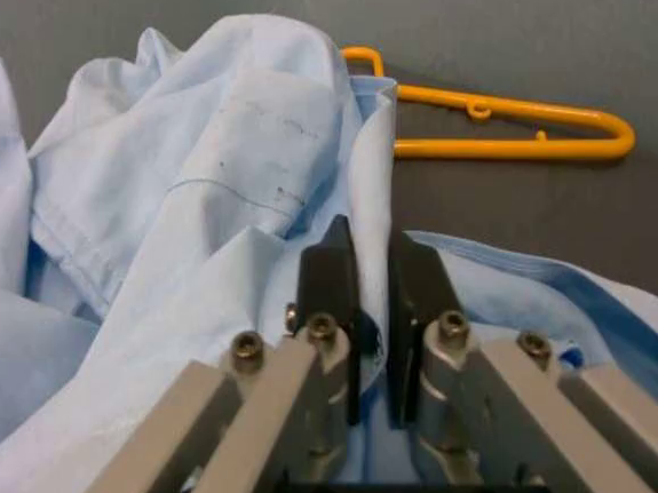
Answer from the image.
**Question:** Find the depth of the shirt at (226, 162).
(A) 93 mm
(B) 165 mm
**Answer:** B

**Question:** In this picture, how far from the camera is the point at (442, 53)?
(A) 665 mm
(B) 419 mm
(C) 1674 mm
(D) 1055 mm
**Answer:** B

**Question:** depth check: the point at (287, 145) vs the point at (177, 26), which is farther
(A) the point at (287, 145)
(B) the point at (177, 26)
**Answer:** B

**Question:** Quick check: how far is the point at (355, 261) from the shirt at (226, 162)?
(A) 77 mm
(B) 181 mm
(C) 118 mm
**Answer:** A

**Question:** From the camera's point of view, how much farther is the point at (262, 119) than the point at (355, 261)?
(A) 53 mm
(B) 78 mm
**Answer:** A

**Question:** For this image, is the camera closer to the point at (422, 117) or not, when compared with the point at (284, 159)?
(A) No
(B) Yes
**Answer:** A

